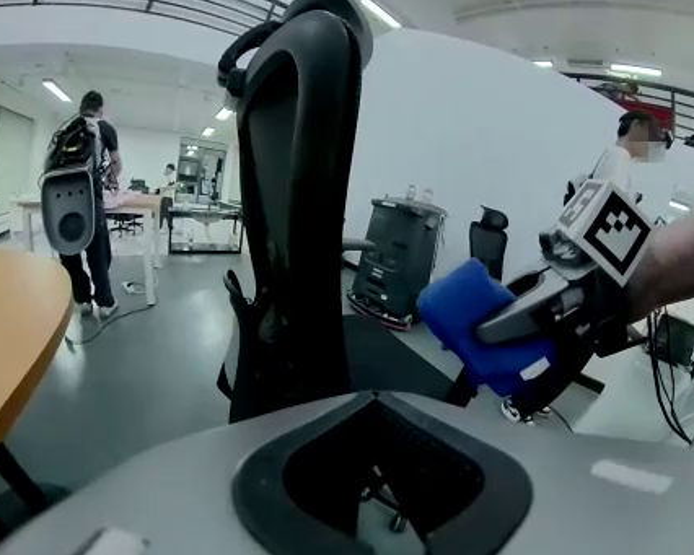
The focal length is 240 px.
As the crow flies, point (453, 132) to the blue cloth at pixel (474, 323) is 8.8 ft.
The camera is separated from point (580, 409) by 3.8 ft.
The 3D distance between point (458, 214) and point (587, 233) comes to 7.7 ft.
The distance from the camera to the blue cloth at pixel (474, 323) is 0.7 ft.
